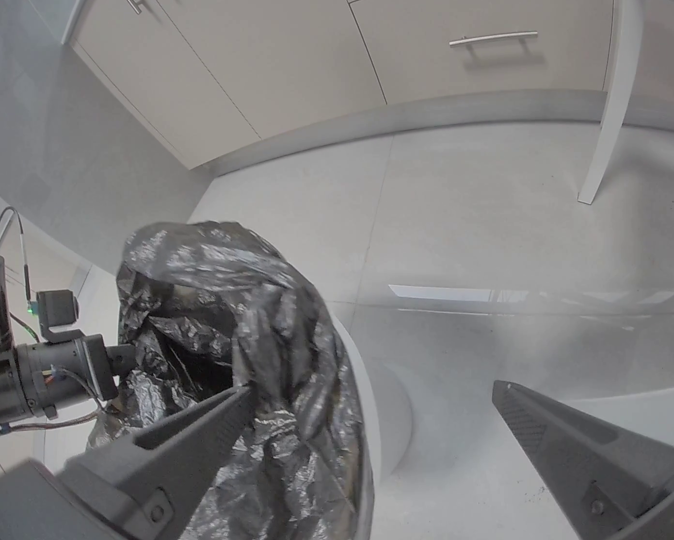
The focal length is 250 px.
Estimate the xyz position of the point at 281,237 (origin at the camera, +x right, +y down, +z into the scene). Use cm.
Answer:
(-13.0, -7.5, 58.9)

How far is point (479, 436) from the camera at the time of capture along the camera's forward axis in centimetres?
25.2

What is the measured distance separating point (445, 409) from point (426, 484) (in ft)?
0.34

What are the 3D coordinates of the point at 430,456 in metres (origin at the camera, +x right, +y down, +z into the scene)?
(0.115, 0.246, 0.268)

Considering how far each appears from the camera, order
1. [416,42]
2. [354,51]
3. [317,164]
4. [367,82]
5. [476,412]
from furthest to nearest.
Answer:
[317,164] > [367,82] > [354,51] > [416,42] > [476,412]

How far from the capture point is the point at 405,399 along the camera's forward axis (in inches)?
12.49

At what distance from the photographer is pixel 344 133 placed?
2.112 ft

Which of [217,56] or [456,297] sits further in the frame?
[217,56]

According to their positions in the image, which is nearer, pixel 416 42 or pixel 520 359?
pixel 520 359

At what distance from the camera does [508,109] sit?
423 mm

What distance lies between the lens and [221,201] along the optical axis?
2.739 ft

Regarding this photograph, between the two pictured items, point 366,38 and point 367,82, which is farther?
point 367,82

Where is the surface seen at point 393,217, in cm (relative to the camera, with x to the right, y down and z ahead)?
(10.8, -10.2, 47.1)

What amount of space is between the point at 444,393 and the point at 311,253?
0.36 meters

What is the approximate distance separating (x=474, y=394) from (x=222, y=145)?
35.30 inches

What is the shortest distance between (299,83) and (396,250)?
42.7 cm

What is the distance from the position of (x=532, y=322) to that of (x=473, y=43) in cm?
46.8

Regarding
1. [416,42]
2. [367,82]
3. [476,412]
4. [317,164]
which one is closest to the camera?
[476,412]

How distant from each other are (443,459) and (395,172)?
1.753ft

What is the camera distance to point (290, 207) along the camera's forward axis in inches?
24.95

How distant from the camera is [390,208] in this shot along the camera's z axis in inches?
19.04

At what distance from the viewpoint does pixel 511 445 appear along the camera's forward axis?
22.8cm

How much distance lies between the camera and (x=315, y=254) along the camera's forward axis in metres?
0.52
